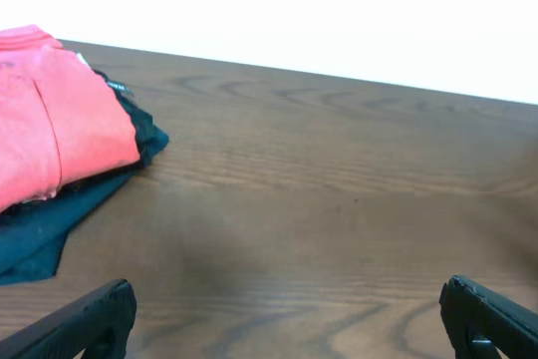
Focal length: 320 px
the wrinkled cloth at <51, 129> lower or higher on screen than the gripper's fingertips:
Higher.
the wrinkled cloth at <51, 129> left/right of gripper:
Left.
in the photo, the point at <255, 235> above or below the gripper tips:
Above.
